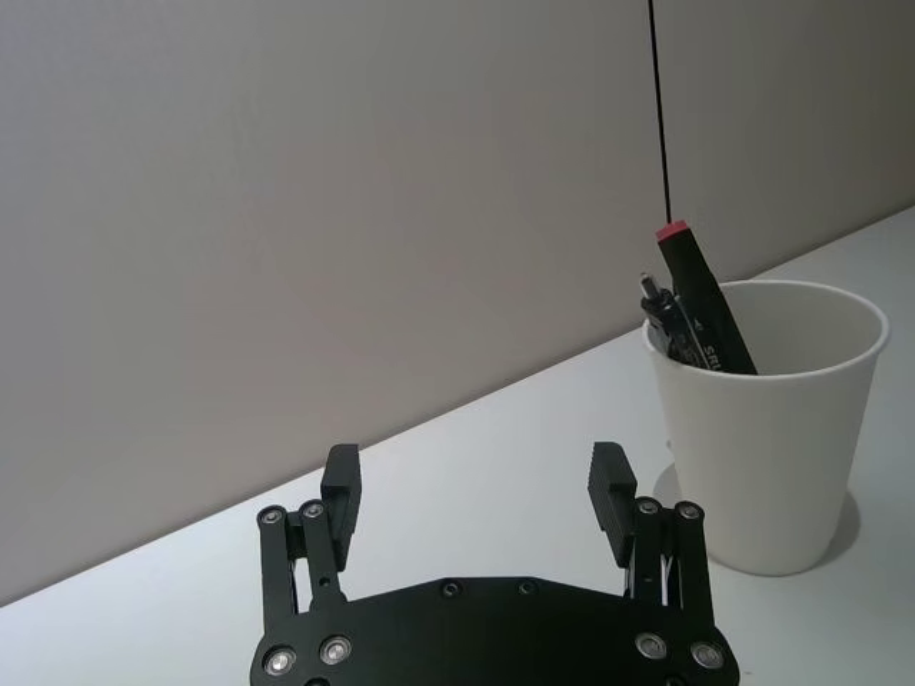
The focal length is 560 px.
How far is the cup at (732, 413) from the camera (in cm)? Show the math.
True size ≈ 7.5 cm
Endpoints: (660, 393), (855, 447)
Size in pixels = √((855 - 660)² + (447 - 393)²) = 202 px
Depth = focal length · true size / size in pixels = 560 · 7.5 / 202 = 20.8 cm
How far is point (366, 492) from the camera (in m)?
0.373
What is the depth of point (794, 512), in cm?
22.6
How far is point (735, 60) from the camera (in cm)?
45.4
